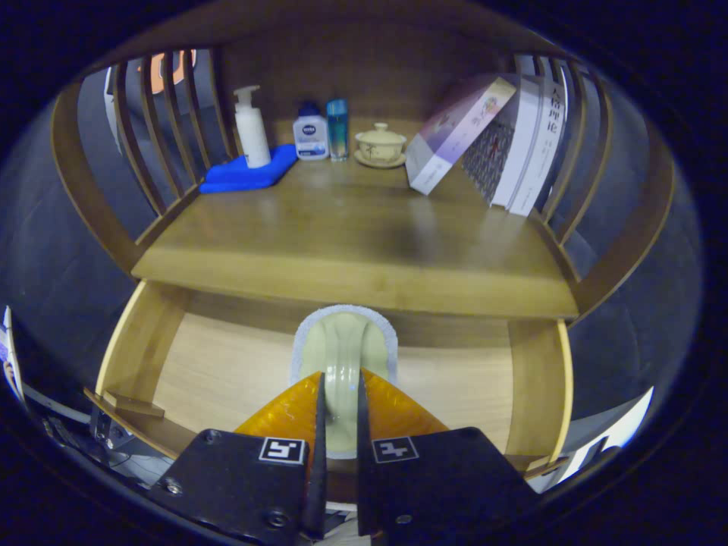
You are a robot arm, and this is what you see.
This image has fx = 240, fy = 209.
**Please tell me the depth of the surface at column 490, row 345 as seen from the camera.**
About 29.6 cm.

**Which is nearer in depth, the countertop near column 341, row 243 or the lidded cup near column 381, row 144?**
The countertop.

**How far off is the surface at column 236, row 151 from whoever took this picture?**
About 39.5 cm.

